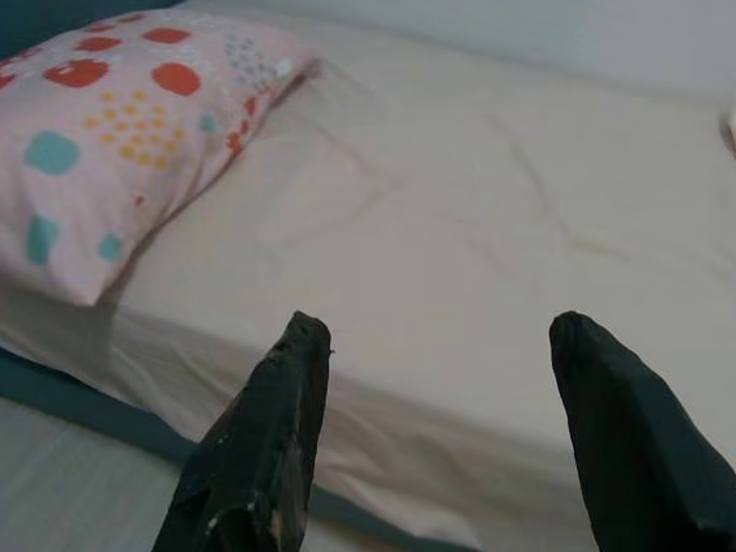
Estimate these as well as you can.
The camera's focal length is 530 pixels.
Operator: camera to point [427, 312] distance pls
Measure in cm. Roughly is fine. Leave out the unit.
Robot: 59
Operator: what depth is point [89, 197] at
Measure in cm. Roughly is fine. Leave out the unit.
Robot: 54
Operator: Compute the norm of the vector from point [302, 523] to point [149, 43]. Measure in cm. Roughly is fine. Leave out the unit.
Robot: 78
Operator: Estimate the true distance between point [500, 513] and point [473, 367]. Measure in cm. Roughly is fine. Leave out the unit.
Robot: 16
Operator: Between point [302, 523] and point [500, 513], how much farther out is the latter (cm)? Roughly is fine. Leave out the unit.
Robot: 48
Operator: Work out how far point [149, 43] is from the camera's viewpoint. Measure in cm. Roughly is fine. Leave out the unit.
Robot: 72
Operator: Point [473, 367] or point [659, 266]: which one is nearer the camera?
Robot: point [473, 367]
